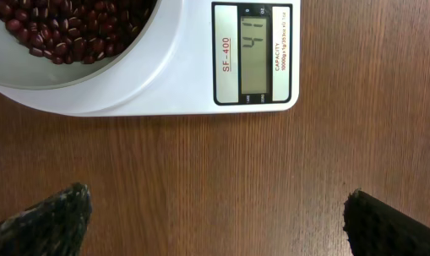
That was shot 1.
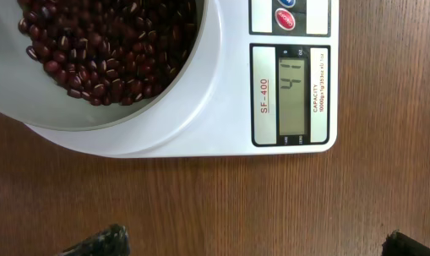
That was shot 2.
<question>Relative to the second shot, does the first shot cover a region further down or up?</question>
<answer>down</answer>
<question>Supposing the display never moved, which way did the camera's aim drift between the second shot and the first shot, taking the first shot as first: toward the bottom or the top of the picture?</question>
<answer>the top</answer>
